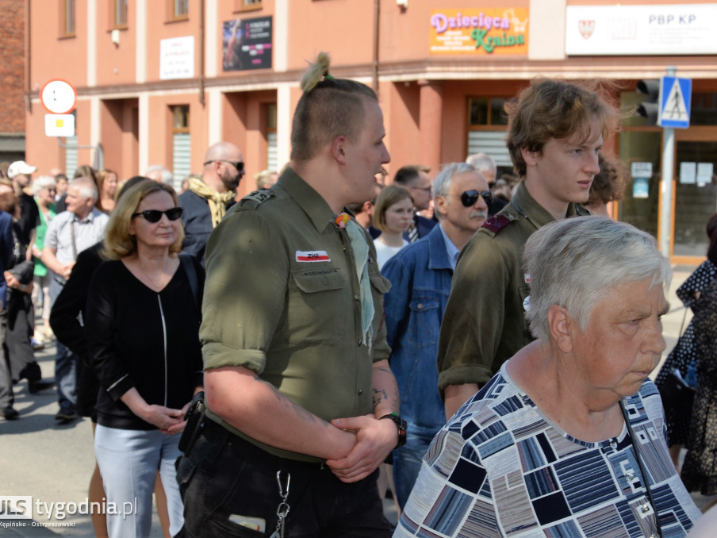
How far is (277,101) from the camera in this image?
21770 millimetres

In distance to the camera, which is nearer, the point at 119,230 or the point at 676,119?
the point at 119,230

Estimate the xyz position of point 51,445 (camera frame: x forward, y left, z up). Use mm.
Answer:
(7517, 2486, -1432)

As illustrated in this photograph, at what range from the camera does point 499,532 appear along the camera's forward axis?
200cm

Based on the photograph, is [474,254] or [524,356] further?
[474,254]

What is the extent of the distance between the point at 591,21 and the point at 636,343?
16620mm

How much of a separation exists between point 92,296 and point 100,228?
465 centimetres

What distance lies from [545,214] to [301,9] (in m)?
18.8

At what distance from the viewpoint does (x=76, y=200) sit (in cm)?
875

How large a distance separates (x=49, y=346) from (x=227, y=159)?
5702 millimetres

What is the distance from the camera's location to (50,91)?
43.7ft

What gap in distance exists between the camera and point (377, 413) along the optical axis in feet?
10.1

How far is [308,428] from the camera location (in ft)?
8.76

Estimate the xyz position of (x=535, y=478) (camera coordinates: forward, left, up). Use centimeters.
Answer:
(202, -39, -46)

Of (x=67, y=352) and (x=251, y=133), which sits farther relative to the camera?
(x=251, y=133)

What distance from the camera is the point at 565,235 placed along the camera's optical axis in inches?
86.5

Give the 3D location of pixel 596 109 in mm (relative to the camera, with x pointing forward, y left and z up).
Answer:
(3106, -807, 538)

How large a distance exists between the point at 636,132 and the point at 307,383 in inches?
676

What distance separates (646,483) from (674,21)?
16.6 metres

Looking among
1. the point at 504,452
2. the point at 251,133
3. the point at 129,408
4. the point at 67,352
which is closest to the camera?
the point at 504,452

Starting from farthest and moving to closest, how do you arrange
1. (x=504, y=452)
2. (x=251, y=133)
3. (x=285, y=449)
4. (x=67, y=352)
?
1. (x=251, y=133)
2. (x=67, y=352)
3. (x=285, y=449)
4. (x=504, y=452)

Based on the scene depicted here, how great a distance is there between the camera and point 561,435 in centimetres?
207

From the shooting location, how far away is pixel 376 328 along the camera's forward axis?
318 cm
